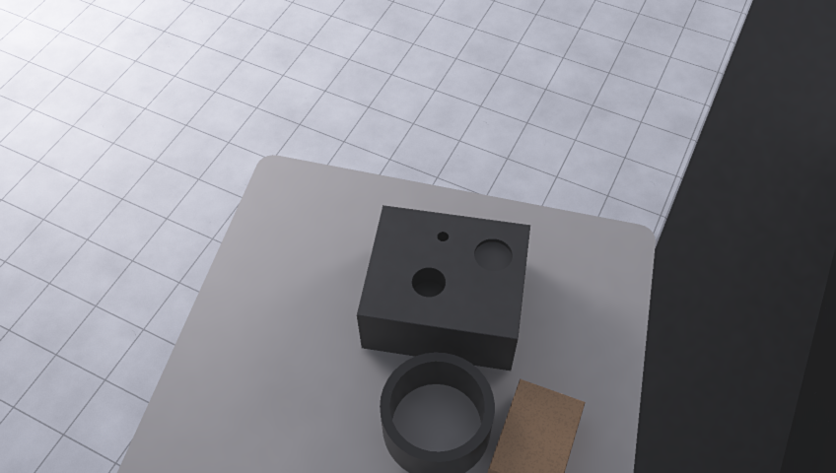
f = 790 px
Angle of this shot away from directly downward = 33 degrees
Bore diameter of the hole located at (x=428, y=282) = 3 cm
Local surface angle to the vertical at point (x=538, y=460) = 90 degrees
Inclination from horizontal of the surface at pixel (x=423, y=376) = 90 degrees
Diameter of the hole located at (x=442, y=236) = 1 cm
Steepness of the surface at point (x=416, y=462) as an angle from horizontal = 89 degrees
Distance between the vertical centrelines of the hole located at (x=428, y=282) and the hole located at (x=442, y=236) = 5 cm
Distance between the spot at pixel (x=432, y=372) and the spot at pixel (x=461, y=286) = 8 cm
